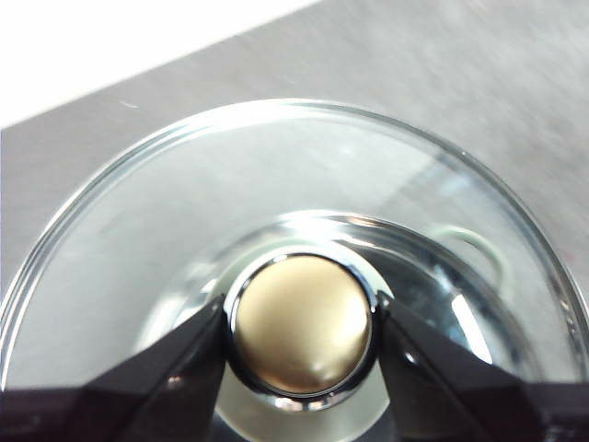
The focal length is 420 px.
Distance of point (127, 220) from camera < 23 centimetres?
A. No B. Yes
A
